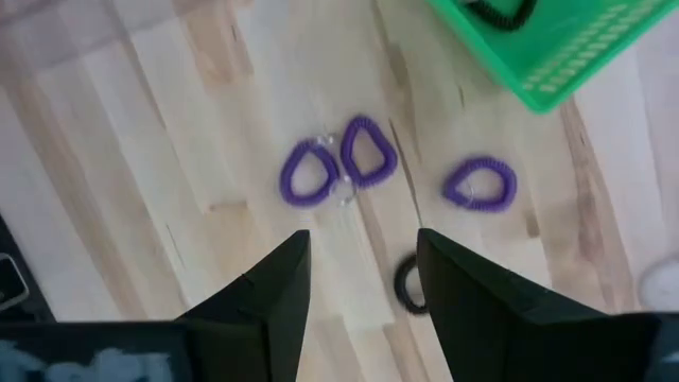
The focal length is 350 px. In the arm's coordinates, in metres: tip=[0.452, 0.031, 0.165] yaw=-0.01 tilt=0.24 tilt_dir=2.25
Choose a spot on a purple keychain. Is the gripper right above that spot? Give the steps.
Purple keychain: pixel (495, 205)
Going straight down, the gripper lands at: (383, 176)
Gap right in the image: about 0.087 m
Gap up in the image: about -0.021 m
Image right, in the arm's axes = (cos(yaw), sin(yaw)) = (cos(-0.01), sin(-0.01)) = (1.000, -0.010)
Image up, in the arm's axes = (-sin(yaw), cos(yaw)) = (0.010, 1.000)
Move = gap right * image right + gap up * image up = 0.087 * (1.000, -0.010) + (-0.021) * (0.010, 1.000) = (0.087, -0.022) m
Goal = tip + move = (0.452, 0.031) + (0.087, -0.022) = (0.539, 0.009) m
Length of the move = sqrt(0.087^2 + (-0.022)^2) = 0.090 m
Lined up (within 0.02 m)? 0.090 >= 0.02, so no
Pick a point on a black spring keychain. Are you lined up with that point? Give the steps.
Black spring keychain: pixel (507, 22)
Going straight down, the gripper lands at: (383, 176)
Gap right in the image: about 0.083 m
Gap up in the image: about 0.110 m
Image right, in the arm's axes = (cos(yaw), sin(yaw)) = (cos(-0.01), sin(-0.01)) = (1.000, -0.010)
Image up, in the arm's axes = (-sin(yaw), cos(yaw)) = (0.010, 1.000)
Move = gap right * image right + gap up * image up = 0.083 * (1.000, -0.010) + 0.110 * (0.010, 1.000) = (0.084, 0.109) m
Goal = tip + move = (0.452, 0.031) + (0.084, 0.109) = (0.536, 0.140) m
Length of the move = sqrt(0.084^2 + 0.109^2) = 0.138 m
Lined up (within 0.02 m)? 0.138 >= 0.02, so no
